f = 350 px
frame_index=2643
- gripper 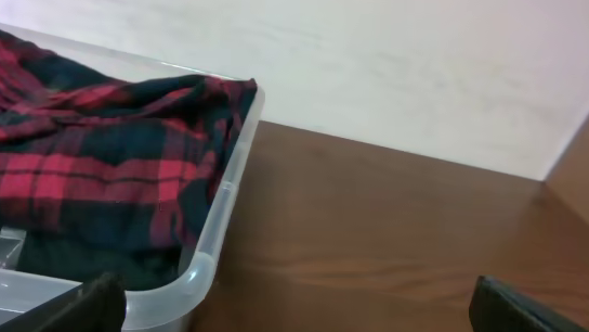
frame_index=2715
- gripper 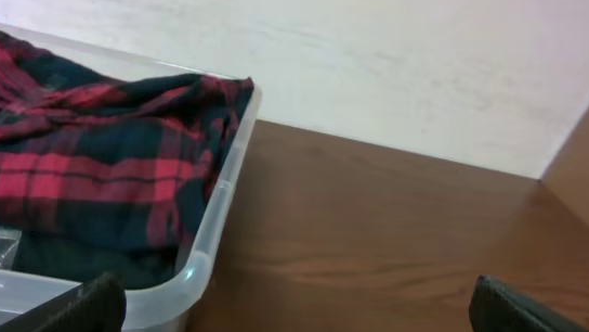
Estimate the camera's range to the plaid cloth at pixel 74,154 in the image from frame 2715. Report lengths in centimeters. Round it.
~20 cm

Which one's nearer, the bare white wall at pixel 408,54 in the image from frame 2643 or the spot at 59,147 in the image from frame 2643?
the spot at 59,147 in the image from frame 2643

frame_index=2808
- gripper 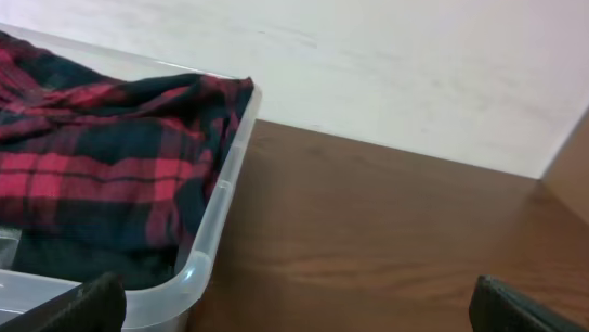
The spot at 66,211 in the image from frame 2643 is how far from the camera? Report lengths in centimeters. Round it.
~19 cm

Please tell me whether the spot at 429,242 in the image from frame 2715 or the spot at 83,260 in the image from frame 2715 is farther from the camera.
the spot at 429,242 in the image from frame 2715

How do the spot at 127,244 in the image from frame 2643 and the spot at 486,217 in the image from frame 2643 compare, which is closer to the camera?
the spot at 127,244 in the image from frame 2643

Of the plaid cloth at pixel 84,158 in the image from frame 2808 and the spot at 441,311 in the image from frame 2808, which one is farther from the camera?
the spot at 441,311 in the image from frame 2808

